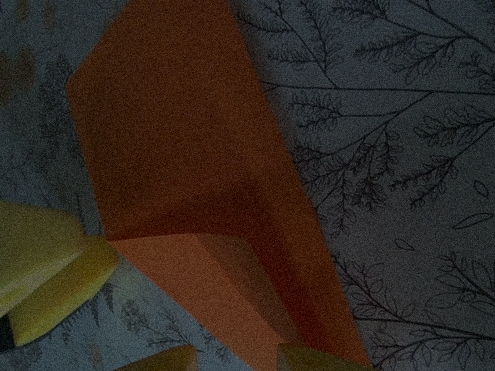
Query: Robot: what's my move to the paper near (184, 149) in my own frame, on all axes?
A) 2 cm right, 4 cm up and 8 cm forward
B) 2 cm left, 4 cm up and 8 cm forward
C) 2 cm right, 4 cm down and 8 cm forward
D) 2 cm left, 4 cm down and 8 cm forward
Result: B
